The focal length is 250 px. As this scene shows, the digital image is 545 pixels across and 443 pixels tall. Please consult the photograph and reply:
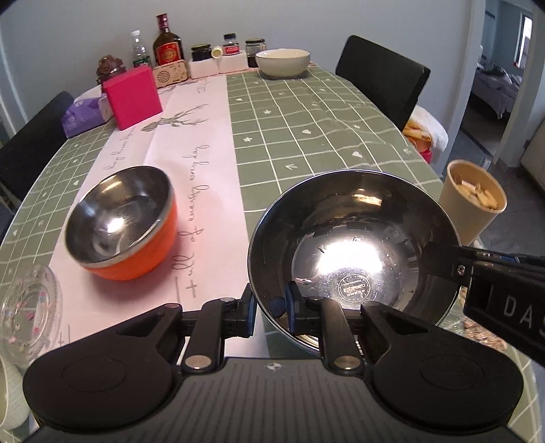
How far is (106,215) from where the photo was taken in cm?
23.7

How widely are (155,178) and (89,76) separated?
2.758ft

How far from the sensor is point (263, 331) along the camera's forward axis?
7.96 inches

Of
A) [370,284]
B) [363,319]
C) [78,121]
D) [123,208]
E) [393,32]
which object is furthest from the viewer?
[393,32]

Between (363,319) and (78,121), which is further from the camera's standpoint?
(78,121)

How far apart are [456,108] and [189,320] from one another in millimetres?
1454

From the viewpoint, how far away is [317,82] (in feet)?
1.857

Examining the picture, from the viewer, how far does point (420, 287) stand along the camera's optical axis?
0.476 feet

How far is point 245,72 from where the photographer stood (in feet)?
2.179

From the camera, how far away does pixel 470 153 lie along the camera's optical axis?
165.7cm

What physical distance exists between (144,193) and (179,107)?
0.374 metres

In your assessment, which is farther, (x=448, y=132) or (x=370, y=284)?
(x=448, y=132)

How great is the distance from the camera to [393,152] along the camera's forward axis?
35.5 centimetres

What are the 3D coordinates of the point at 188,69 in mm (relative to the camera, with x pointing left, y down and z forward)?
(273, -510, 674)

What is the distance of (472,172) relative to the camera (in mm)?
205

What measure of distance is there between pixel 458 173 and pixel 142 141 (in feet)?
1.673

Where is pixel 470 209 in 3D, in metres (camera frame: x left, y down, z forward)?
(-0.176, -0.016, 0.176)

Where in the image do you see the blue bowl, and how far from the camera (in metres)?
[354, 252], 0.176 metres
